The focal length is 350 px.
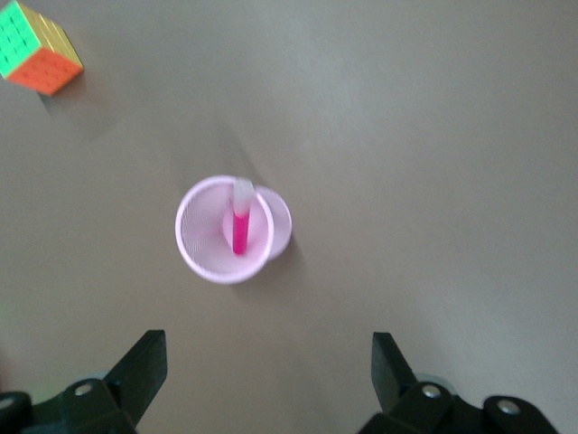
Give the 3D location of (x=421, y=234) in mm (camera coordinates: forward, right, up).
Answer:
(362, 134, -14)

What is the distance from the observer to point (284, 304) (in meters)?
0.394

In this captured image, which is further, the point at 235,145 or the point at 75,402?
the point at 235,145

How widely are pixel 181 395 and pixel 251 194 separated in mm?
288

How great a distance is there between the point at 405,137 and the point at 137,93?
312 mm

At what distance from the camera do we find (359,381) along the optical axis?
38.2 cm

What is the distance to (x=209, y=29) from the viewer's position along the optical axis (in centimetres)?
39.4

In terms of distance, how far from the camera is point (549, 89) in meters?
0.332

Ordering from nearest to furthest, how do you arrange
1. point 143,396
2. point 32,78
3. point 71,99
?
point 143,396, point 32,78, point 71,99

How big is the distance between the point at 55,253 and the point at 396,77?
46.2 centimetres

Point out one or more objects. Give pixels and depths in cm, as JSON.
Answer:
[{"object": "pink marker", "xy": [241, 233], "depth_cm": 34.4}, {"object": "cup", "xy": [194, 245], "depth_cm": 33.0}, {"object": "colour cube", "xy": [39, 50], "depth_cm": 37.2}]

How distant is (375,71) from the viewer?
0.362 metres

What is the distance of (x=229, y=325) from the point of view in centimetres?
40.7

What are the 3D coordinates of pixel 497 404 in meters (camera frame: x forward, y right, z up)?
(0.097, 0.058, -0.052)

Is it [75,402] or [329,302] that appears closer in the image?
[75,402]

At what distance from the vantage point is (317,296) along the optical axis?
1.266 ft

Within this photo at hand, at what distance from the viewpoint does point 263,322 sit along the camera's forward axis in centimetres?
39.9

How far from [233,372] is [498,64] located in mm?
433
